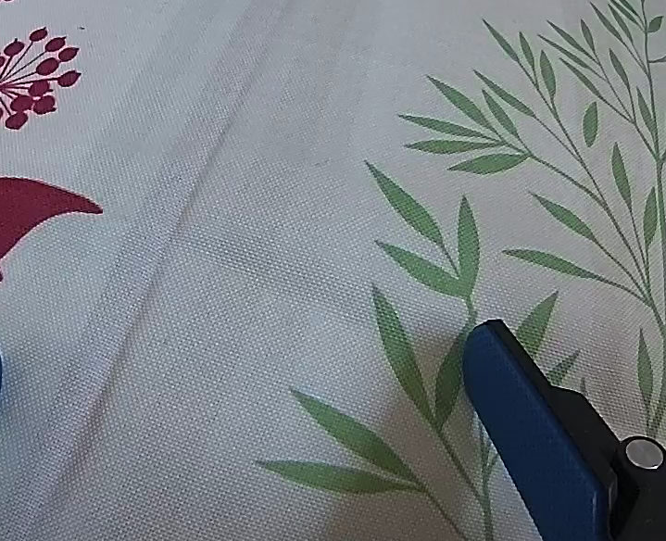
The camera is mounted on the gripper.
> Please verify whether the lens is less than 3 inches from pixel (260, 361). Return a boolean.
false
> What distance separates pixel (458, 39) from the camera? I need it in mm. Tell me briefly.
From the viewpoint of this photo, pixel (458, 39) is 167 millimetres away.
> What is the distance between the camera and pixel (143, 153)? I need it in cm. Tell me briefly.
Pixel (143, 153) is at a depth of 13.1 centimetres.
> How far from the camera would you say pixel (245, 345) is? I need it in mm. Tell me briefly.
Pixel (245, 345) lies at roughly 113 millimetres from the camera.
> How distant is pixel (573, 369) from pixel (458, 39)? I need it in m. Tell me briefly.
Pixel (458, 39) and pixel (573, 369) sit about 0.106 metres from each other.
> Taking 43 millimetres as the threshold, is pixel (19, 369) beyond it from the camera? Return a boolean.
true
